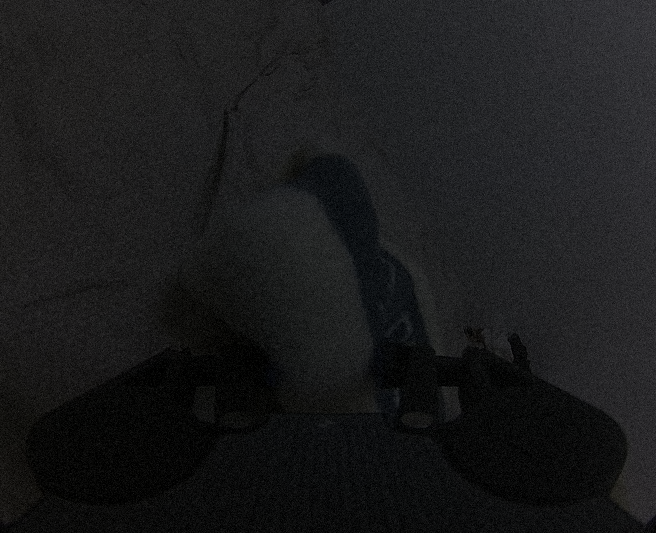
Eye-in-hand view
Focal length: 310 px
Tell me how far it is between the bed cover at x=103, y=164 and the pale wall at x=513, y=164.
1.196 m
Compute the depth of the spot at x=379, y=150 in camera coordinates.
0.708 m
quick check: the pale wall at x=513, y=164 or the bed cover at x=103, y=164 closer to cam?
the bed cover
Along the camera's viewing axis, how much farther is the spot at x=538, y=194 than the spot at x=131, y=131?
0.773 m
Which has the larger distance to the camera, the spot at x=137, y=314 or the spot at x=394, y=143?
the spot at x=394, y=143
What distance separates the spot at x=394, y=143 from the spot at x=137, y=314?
1.150 m
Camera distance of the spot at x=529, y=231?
1.003 m
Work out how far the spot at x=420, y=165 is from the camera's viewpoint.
1.110 m
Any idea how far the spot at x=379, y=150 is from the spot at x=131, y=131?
0.621 m
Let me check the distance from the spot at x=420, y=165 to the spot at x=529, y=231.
0.503 m
